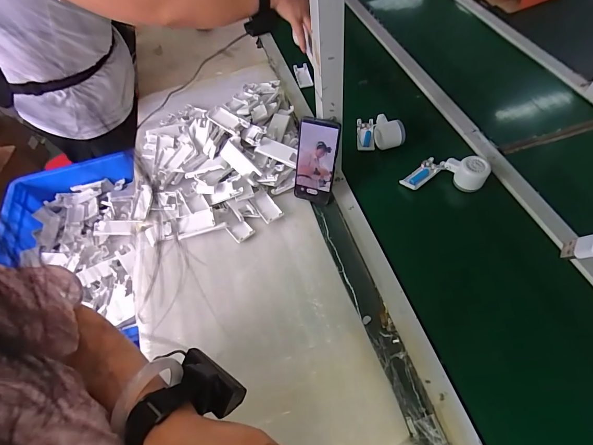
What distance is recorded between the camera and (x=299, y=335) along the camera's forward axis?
0.505m

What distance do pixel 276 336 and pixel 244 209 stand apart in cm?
26.0

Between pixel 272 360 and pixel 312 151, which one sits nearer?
pixel 272 360

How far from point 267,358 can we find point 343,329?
129 millimetres

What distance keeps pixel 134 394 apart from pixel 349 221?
46.8 centimetres

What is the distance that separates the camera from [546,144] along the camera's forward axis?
70.4 centimetres

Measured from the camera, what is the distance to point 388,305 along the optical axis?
1.730 feet

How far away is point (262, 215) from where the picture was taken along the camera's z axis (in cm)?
62.7

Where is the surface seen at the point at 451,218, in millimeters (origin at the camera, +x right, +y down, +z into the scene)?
(357, -9, 715)

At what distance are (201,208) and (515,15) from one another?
1.214 meters

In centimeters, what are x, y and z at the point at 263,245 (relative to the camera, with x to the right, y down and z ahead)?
(-6.3, 4.5, 61.0)

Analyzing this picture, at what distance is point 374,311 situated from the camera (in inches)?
20.58

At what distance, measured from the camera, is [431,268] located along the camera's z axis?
77.9 centimetres

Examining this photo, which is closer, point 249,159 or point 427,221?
point 249,159

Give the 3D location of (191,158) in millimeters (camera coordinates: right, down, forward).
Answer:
(-226, -139, 692)

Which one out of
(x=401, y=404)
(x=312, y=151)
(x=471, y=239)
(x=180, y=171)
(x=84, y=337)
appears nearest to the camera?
(x=84, y=337)

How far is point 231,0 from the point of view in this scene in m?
0.611

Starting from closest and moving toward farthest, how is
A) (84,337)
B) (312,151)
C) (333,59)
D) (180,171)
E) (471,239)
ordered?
(84,337) → (333,59) → (312,151) → (180,171) → (471,239)

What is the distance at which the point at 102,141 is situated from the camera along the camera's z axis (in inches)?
33.45

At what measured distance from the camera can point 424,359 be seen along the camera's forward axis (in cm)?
47.4

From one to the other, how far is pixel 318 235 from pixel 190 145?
0.355 metres

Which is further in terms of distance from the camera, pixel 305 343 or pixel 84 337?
pixel 305 343

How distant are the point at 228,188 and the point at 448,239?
0.523 metres
